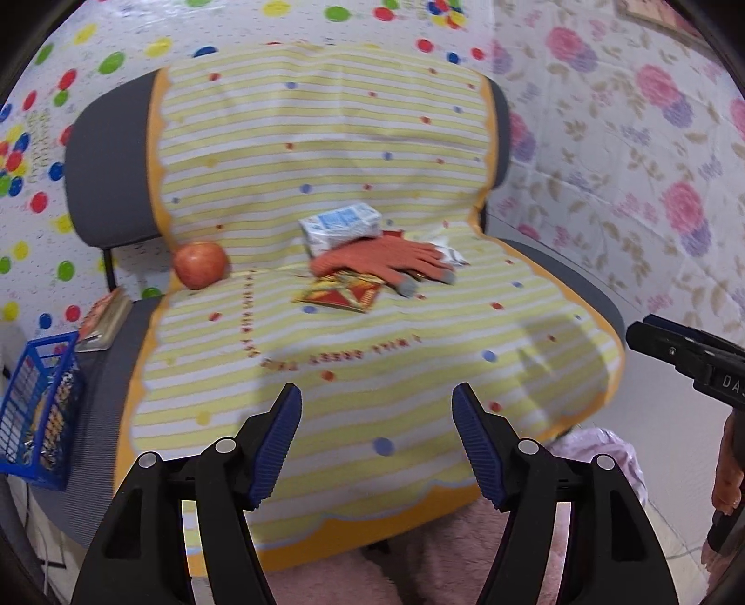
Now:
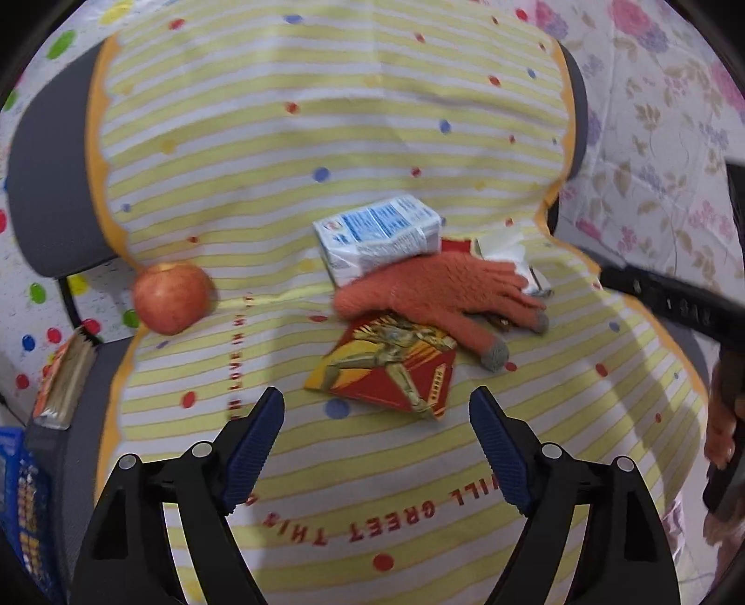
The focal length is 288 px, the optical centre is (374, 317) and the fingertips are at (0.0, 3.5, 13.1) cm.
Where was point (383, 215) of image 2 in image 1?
[344, 215]
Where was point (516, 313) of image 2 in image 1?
[428, 270]
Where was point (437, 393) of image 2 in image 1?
[366, 300]
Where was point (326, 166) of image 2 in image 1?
[309, 183]
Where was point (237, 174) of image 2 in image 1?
[254, 185]
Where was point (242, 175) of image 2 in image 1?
[257, 186]
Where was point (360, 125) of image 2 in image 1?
[331, 157]
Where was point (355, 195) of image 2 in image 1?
[327, 202]
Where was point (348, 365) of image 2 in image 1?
[317, 290]
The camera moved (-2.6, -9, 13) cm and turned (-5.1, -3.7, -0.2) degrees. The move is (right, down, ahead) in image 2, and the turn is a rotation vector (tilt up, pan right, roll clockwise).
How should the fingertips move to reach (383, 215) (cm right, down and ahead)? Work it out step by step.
In image 1: (344, 215)
Lens distortion: too large to triangulate
Estimated depth ≈ 26.3 cm
Right of the camera ≈ 0.8 cm
Down from the camera ≈ -9.7 cm
Offset = (right, down, depth) - fingertips = (0.8, -9.7, 26.3) - (0.0, 3.5, 13.1) = (0.8, -13.2, 13.2) cm
Would closing now pinch that exact spot? no
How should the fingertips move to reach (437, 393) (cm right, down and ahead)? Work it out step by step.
In image 1: (366, 300)
Lens distortion: small
With the camera's turn undone = (366, 300) rotated by (5.1, 3.7, 0.2) degrees = (385, 274)
Parallax in y = 274 - 393 = -119 px
Pixels from centre = 274 - 317 = -43 px
Depth = (focal length · move down - pixels from centre · move ahead) / parallax = (288 · (-9) - (-43) · 13) / (-119) = (-2592 - (-559)) / (-119) = -2033 / (-119) = 17.1 cm
Right of the camera ≈ 3.9 cm
Down from the camera ≈ 4.7 cm
Offset = (right, down, depth) - fingertips = (3.9, 4.7, 17.1) - (0.0, 3.5, 13.1) = (3.9, 1.2, 4.0) cm
Would closing now pinch that exact spot? no
